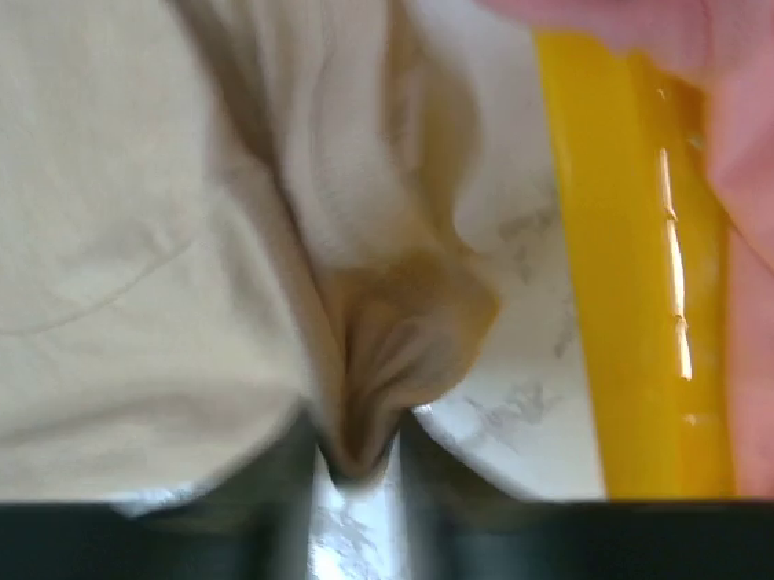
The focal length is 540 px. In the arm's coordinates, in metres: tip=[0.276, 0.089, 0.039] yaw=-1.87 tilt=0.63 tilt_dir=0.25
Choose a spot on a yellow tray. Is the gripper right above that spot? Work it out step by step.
Yellow tray: pixel (644, 216)
Going straight down, the gripper lands at: (357, 406)
Error right in the picture ≈ 0.067 m
Error up in the picture ≈ 0.051 m
Picture right, in the arm's axes = (cos(yaw), sin(yaw)) = (cos(-1.87), sin(-1.87)) = (-0.295, -0.956)
Picture up, in the arm's axes = (-sin(yaw), cos(yaw)) = (0.956, -0.295)
Move = error right × picture right + error up × picture up = 0.067 × (-0.295, -0.956) + 0.051 × (0.956, -0.295) = (0.029, -0.079) m
New position = tip + move = (0.276, 0.089) + (0.029, -0.079) = (0.305, 0.010) m
Length of the move = √(0.029² + (-0.079)²) = 0.084 m
Lined up (within 0.02 m)? 0.084 ≥ 0.02, so no
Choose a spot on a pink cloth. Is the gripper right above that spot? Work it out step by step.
Pink cloth: pixel (741, 48)
Going straight down, the gripper lands at: (357, 406)
Error right in the picture ≈ 0.080 m
Error up in the picture ≈ 0.087 m
Picture right, in the arm's axes = (cos(yaw), sin(yaw)) = (cos(-1.87), sin(-1.87)) = (-0.295, -0.956)
Picture up, in the arm's axes = (-sin(yaw), cos(yaw)) = (0.956, -0.295)
Move = error right × picture right + error up × picture up = 0.080 × (-0.295, -0.956) + 0.087 × (0.956, -0.295) = (0.060, -0.102) m
New position = tip + move = (0.276, 0.089) + (0.060, -0.102) = (0.336, -0.013) m
Length of the move = √(0.060² + (-0.102)²) = 0.118 m
Lined up (within 0.02 m)? 0.118 ≥ 0.02, so no
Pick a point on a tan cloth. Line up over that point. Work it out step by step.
Tan cloth: pixel (200, 220)
Going straight down, the gripper lands at: (357, 406)
Error right in the picture ≈ -0.060 m
Error up in the picture ≈ 0.045 m
Picture right, in the arm's axes = (cos(yaw), sin(yaw)) = (cos(-1.87), sin(-1.87)) = (-0.295, -0.956)
Picture up, in the arm's axes = (-sin(yaw), cos(yaw)) = (0.956, -0.295)
Move = error right × picture right + error up × picture up = -0.060 × (-0.295, -0.956) + 0.045 × (0.956, -0.295) = (0.061, 0.044) m
New position = tip + move = (0.276, 0.089) + (0.061, 0.044) = (0.337, 0.133) m
Length of the move = √(0.061² + 0.044²) = 0.075 m
Lined up already (within 0.02 m)? 0.075 ≥ 0.02, so no
